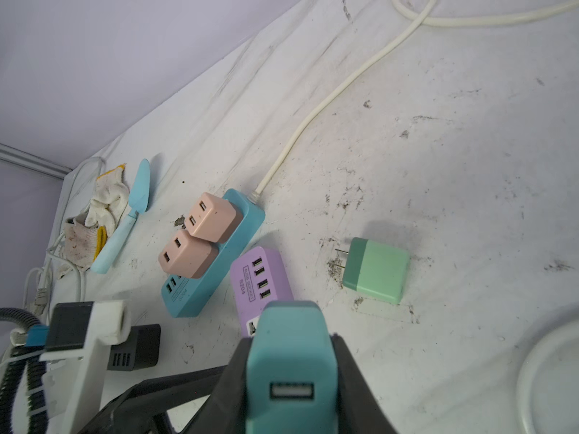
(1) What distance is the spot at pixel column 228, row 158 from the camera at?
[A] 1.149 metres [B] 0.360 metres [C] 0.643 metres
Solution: B
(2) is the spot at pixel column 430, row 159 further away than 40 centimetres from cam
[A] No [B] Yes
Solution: A
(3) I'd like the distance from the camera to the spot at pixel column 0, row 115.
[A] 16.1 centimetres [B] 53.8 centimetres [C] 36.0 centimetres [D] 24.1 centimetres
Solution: B
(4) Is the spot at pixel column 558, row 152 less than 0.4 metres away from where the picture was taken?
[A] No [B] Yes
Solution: B
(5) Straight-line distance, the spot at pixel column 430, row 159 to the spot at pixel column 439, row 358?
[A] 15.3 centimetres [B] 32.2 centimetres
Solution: A
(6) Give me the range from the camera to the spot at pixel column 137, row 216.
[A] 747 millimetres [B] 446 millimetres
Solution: B
